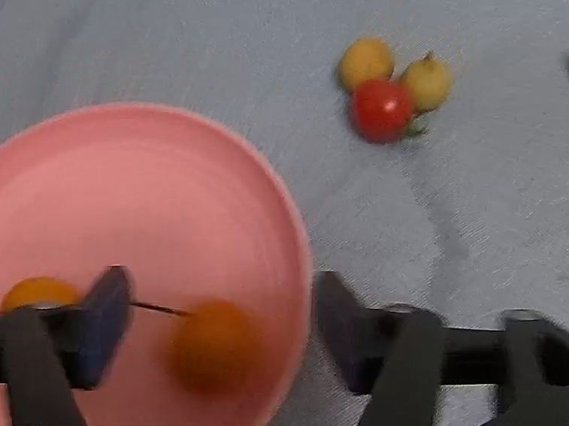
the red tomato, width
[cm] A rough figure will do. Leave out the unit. 3
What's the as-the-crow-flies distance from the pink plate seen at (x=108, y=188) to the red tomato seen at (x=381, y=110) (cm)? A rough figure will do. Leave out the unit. 14
